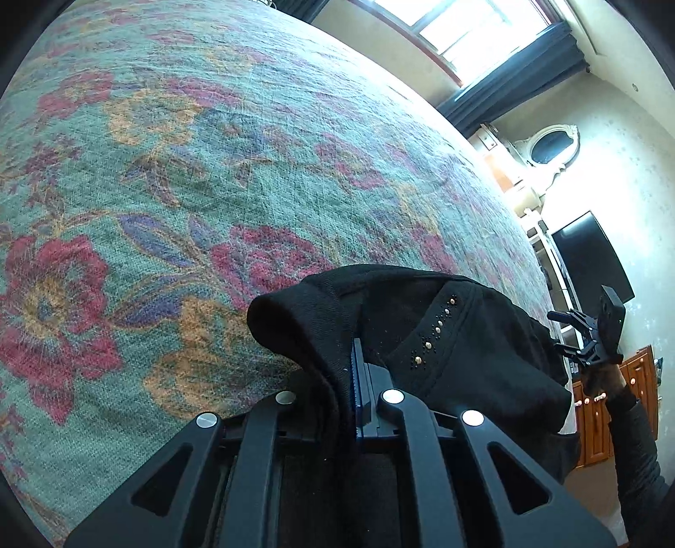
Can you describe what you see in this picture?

I see my black gripper at a dark garment lying on a flower-patterned bed, with a hand holding another black device on the right and a screen, cabinets and a bright window in the background.

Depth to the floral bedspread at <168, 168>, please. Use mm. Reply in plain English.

The floral bedspread at <168, 168> appears at a camera distance of 103 mm.

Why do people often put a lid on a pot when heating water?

A lid keeps the heat in, so the water boils faster.

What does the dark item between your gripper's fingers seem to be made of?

It seems to be made of soft black fabric.

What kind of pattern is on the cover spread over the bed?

It has a pattern of large flowers and leaves in pink, yellow and purple on a teal background.

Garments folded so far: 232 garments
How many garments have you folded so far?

I have folded 232 garments so far.

